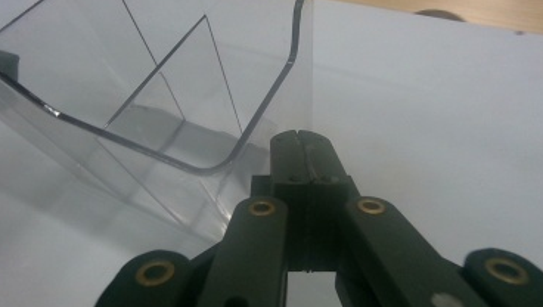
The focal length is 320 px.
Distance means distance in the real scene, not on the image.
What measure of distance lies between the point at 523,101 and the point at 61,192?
0.268 m

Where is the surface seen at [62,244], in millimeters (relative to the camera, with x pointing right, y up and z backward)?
(-107, -47, -163)

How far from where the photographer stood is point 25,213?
0.578ft

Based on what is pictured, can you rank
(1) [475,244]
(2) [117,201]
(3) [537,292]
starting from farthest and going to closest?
(2) [117,201] > (1) [475,244] > (3) [537,292]

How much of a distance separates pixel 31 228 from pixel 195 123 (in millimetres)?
104

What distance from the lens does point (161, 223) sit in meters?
0.163

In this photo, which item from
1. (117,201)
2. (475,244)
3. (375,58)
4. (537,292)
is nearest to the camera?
(537,292)

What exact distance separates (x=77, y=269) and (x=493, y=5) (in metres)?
0.343

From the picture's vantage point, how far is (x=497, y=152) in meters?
0.165

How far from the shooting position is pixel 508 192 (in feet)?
0.502

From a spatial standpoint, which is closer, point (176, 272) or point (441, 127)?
point (176, 272)

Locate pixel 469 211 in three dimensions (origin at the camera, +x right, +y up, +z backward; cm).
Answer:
(9.4, -2.8, -15.0)

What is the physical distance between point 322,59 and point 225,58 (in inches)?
2.69

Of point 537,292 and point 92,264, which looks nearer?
point 537,292

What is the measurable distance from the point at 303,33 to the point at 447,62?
99mm

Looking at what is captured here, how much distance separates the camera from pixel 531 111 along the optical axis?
17.7 cm

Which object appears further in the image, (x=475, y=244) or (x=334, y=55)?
(x=334, y=55)

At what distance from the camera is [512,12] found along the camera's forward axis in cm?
25.2

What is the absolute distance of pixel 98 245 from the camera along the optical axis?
16.0 cm

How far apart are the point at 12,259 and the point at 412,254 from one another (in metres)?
0.192

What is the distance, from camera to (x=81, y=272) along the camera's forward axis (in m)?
0.154

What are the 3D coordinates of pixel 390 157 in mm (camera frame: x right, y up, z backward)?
(64, -2, -171)

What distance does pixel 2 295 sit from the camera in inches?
5.98
